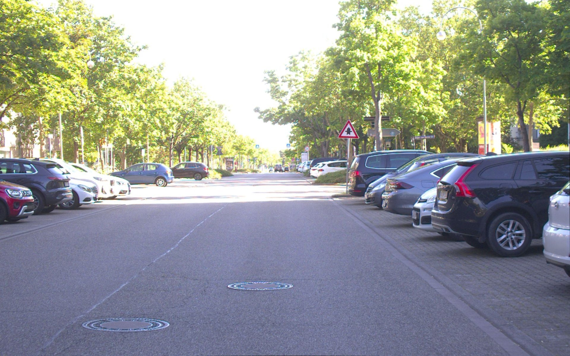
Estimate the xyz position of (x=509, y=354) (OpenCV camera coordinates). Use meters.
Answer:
(1.79, 1.42, 8.06)

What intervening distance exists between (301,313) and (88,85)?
43727 millimetres

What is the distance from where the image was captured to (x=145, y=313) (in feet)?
33.1

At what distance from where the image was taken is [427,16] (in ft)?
259

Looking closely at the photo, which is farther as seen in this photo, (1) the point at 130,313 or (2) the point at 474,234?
(2) the point at 474,234

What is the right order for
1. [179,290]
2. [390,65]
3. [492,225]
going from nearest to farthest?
[179,290] < [492,225] < [390,65]

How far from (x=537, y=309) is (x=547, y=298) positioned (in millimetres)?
924

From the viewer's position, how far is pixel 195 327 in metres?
9.26

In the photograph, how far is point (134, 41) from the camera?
60031mm

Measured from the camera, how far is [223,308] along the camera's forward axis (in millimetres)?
10450

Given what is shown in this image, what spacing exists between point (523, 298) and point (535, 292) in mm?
578

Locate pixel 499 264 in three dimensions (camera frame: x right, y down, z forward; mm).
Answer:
(3069, 1272, 14454)

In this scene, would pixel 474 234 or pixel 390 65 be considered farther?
pixel 390 65

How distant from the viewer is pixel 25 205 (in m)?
24.8

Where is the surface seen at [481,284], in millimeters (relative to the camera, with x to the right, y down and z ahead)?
(2431, 1336, 12429)

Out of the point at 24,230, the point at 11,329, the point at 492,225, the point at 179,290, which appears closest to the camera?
the point at 11,329

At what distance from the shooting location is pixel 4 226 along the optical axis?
78.8 ft

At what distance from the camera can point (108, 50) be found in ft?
196

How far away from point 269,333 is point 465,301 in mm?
2990

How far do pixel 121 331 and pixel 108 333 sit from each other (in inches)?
6.8

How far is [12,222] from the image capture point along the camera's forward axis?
25.2 meters

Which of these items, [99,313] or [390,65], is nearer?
[99,313]

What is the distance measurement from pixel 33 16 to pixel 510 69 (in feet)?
56.7
